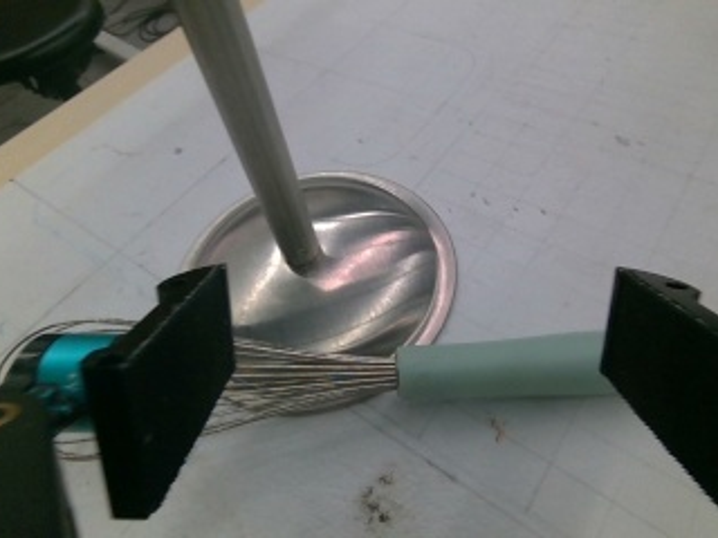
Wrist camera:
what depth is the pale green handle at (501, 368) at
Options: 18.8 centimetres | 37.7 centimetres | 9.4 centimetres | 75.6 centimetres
18.8 centimetres

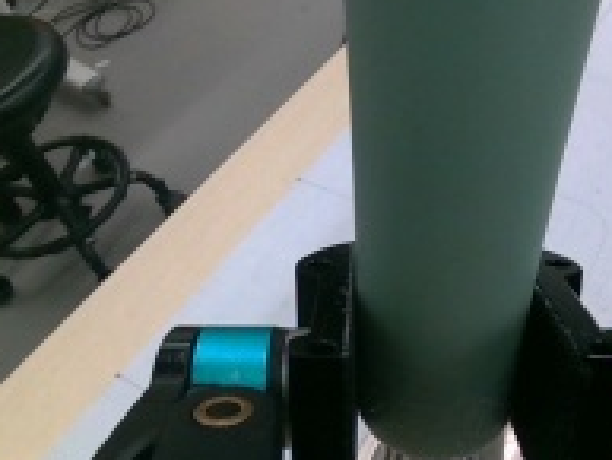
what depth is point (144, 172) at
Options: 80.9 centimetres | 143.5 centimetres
143.5 centimetres

